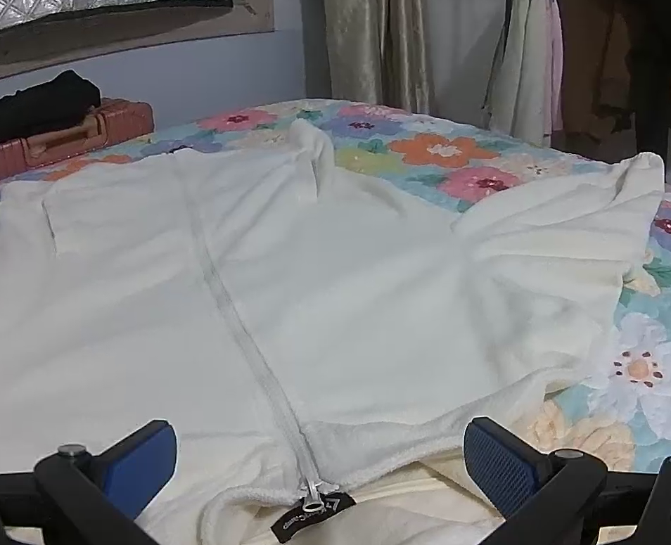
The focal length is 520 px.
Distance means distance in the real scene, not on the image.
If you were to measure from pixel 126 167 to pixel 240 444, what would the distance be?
1.677 ft

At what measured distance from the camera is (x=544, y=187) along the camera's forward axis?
61.0 centimetres

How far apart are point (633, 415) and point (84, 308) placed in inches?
17.51

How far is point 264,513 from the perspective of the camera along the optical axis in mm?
257

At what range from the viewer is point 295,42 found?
5.255ft

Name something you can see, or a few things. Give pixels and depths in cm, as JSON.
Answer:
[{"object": "collar", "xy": [321, 508], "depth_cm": 25.2}, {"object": "pink suitcase", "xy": [60, 145], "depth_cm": 91.0}, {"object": "clothes rack", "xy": [630, 26], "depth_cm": 88.8}]

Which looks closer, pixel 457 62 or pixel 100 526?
pixel 100 526

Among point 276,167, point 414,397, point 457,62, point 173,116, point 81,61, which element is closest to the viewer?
point 414,397

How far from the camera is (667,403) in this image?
324mm

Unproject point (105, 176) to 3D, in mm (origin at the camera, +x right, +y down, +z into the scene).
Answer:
(-303, -131, 642)

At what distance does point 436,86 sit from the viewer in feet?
5.42

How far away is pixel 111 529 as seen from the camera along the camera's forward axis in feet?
0.21

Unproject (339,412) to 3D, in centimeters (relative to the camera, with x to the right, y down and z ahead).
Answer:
(0.3, 8.6, 31.7)

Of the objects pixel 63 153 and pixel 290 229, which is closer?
pixel 290 229

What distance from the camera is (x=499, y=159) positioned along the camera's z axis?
790 mm

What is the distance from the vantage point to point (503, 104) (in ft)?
3.68

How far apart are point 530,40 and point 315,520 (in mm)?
1074

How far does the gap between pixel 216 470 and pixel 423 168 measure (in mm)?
589
